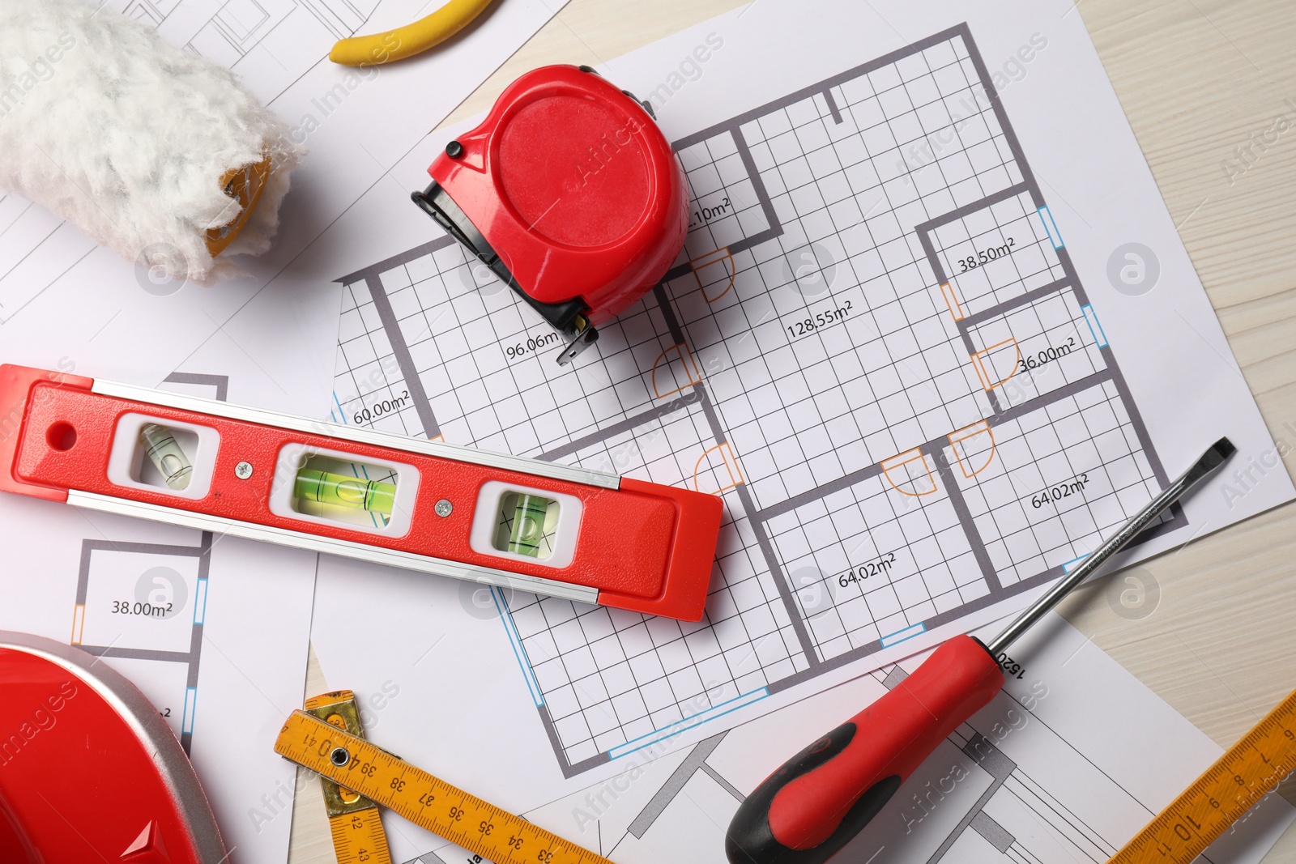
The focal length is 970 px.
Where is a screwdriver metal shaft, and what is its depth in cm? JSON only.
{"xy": [1114, 544], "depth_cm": 29.6}
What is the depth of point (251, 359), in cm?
30.8
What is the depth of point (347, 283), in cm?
30.9
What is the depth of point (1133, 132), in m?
0.31
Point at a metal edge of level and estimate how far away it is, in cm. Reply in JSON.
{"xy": [332, 548], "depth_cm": 29.5}
